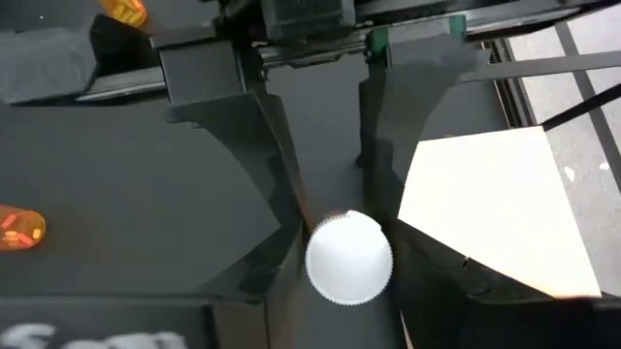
camera-to-white cap near (347, 250) distance: 9 centimetres
